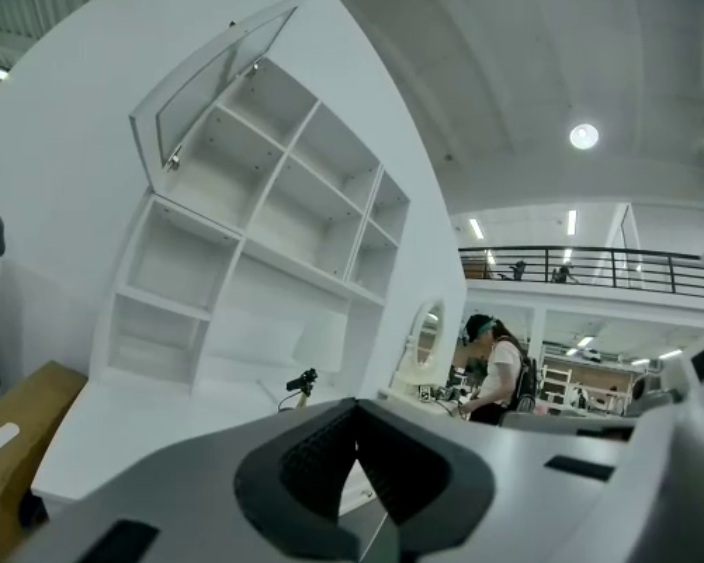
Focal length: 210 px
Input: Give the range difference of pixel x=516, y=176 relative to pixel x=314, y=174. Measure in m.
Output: Roughly 3.304 metres farther from the camera.
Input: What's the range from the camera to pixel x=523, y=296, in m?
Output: I'd say 3.296 metres.
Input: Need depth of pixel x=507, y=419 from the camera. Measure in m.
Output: 0.124 metres from the camera.
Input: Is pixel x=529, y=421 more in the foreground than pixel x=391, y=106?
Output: yep
